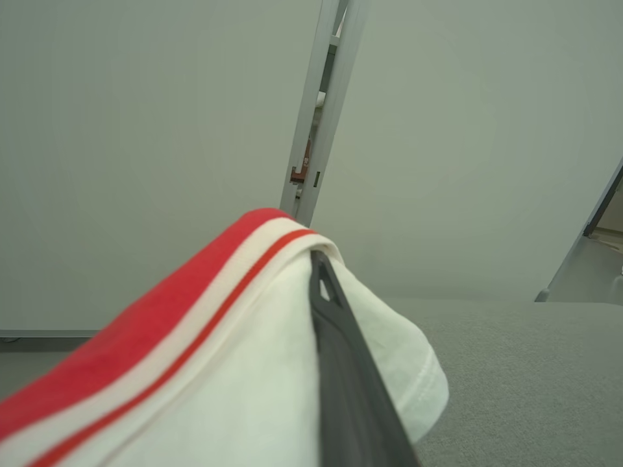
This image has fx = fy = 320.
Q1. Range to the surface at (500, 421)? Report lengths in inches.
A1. 13.3 in

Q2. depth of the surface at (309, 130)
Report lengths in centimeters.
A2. 65.6 cm

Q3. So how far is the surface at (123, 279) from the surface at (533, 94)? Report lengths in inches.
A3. 41.1 in

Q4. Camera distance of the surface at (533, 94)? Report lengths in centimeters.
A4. 78.8 cm

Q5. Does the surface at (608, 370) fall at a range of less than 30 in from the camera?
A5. yes

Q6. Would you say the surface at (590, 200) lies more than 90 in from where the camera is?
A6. no

